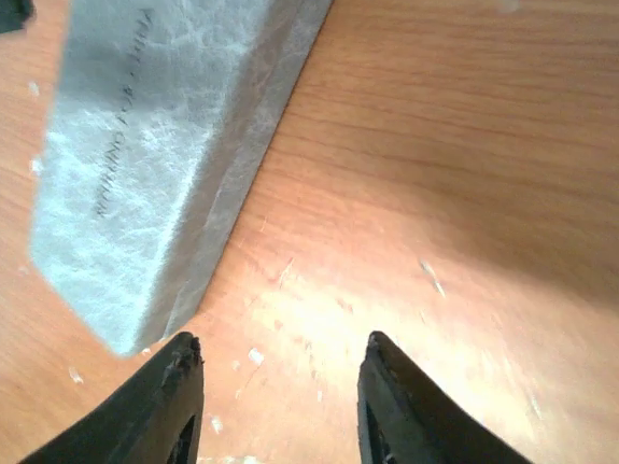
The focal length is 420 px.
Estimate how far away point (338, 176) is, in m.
0.126
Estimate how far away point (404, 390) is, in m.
0.070
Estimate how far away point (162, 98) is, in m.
0.111
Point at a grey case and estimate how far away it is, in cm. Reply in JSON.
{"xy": [190, 43], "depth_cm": 10.2}
